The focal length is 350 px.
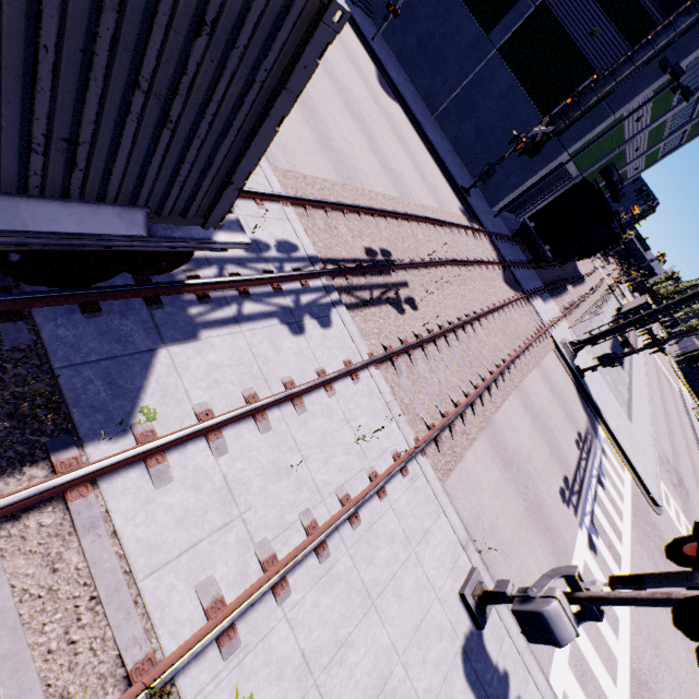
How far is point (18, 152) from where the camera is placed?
2.63 m

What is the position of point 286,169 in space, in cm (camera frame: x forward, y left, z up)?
(936, 168, 481)

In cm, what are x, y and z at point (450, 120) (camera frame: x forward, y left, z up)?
(2428, -702, 1590)

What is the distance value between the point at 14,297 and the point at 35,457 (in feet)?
5.75

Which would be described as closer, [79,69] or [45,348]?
[79,69]

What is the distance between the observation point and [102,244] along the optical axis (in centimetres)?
352

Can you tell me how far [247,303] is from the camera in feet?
20.3

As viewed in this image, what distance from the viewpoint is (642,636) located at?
10875 mm

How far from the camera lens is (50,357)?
3.97 metres

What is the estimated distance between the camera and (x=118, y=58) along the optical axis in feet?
7.88

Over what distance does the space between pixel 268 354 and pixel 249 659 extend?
3.98 m

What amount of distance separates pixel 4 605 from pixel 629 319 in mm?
22792

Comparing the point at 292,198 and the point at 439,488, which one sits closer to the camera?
the point at 439,488

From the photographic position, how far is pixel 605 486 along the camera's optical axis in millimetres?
14734

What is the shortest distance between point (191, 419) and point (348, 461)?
2727mm

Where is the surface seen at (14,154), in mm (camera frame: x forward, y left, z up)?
(2633, 2522, 1469)

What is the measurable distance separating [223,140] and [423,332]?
25.0 feet

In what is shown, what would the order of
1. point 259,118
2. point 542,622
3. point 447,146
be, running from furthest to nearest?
point 447,146
point 542,622
point 259,118

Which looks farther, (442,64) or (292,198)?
(442,64)

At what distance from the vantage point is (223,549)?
13.9ft

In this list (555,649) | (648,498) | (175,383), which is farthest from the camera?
(648,498)

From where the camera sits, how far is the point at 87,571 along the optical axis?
3.44 metres

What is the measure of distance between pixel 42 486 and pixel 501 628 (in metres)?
7.85
